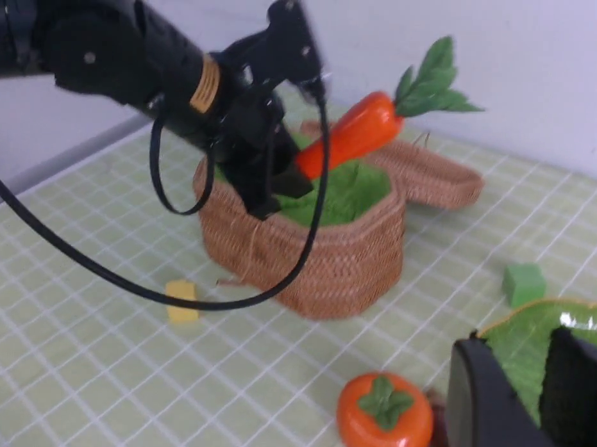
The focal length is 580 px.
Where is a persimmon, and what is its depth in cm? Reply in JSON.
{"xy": [383, 412], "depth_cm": 51.8}
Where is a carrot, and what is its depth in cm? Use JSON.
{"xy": [369, 127], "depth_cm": 48.4}
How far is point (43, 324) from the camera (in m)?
0.742
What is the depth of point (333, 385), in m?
0.618
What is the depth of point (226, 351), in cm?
67.2
